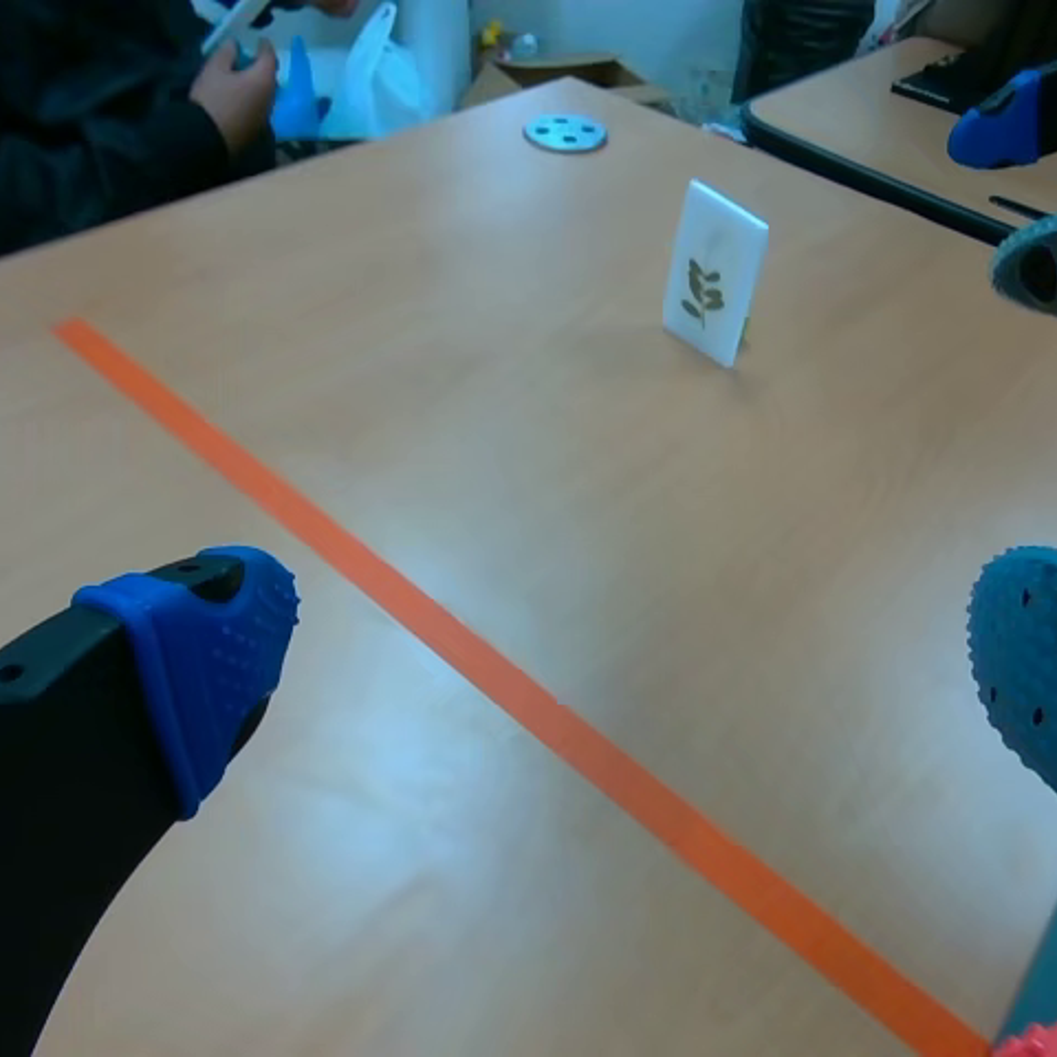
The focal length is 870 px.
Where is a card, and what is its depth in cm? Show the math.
Location: (721, 241)
Edges: (693, 344), (731, 201)
Size in pixels = √((731 - 693)² + (344 - 201)²) = 148 px
Actual size ≈ 8.7 cm
Distance = focal length · actual size / size in pixels = 870 · 8.7 / 148 = 51.1 cm
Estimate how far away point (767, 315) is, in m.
0.568
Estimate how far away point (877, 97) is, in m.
0.840
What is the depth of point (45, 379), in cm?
46.2
